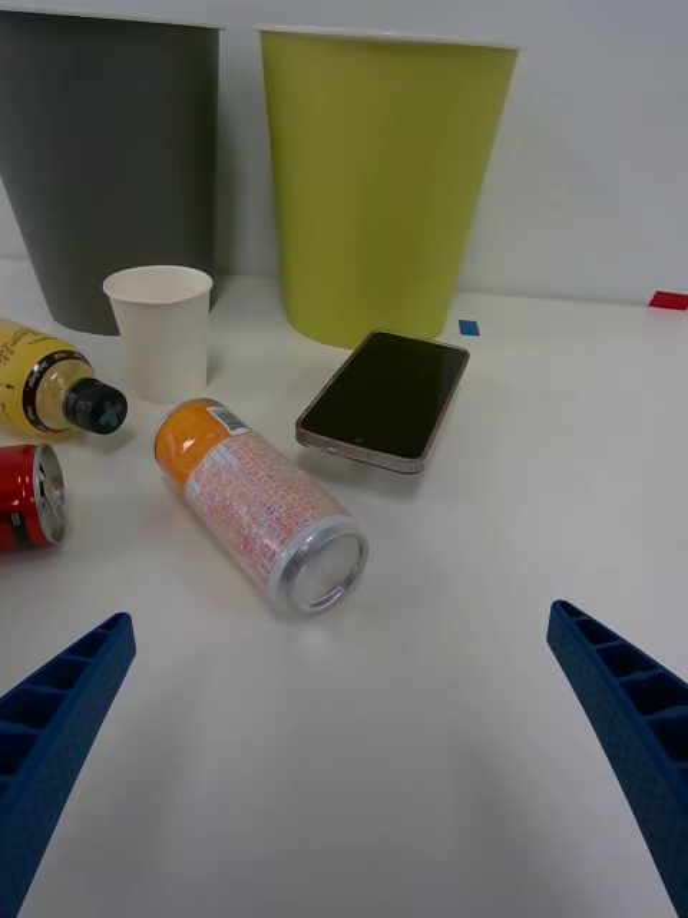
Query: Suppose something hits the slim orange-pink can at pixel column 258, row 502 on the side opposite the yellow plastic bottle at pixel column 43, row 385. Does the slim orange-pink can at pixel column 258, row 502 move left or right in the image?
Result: left
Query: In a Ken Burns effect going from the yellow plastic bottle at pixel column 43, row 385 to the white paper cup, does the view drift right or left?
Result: right
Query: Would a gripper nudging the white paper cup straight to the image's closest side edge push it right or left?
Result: left
